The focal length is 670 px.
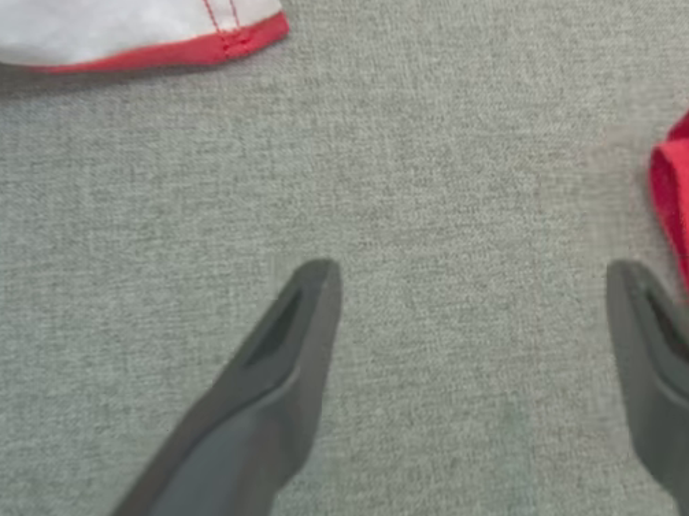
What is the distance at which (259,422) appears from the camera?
0.079 metres

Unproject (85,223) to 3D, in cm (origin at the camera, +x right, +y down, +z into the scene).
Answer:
(-6.1, -0.8, 17.0)

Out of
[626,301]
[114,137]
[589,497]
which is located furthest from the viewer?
[114,137]

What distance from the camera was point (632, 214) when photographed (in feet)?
0.552

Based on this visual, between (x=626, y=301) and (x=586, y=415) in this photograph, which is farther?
(x=586, y=415)

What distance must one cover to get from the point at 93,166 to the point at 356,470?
0.098m

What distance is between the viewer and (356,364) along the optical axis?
6.30 inches

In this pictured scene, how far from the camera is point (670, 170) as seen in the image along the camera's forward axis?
161 mm

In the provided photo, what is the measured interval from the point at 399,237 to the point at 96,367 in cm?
7.6

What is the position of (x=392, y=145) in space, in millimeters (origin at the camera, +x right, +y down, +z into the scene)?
(13, -30, 175)

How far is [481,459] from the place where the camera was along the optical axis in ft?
0.507

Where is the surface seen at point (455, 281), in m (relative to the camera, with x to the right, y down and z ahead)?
(0.028, 0.006, 0.165)

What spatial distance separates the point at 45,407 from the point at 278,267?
59mm

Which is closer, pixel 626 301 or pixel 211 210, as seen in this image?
pixel 626 301

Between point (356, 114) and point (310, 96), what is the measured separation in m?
0.013

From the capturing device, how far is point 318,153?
0.572 ft

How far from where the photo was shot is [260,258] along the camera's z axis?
167mm

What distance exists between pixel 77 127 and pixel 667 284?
155 millimetres

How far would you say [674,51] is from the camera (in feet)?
0.598

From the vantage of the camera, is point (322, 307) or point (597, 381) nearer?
point (322, 307)

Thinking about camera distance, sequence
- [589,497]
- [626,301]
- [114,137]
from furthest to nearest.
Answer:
[114,137]
[589,497]
[626,301]

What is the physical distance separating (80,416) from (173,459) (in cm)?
9.3

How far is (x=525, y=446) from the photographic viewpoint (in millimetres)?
155
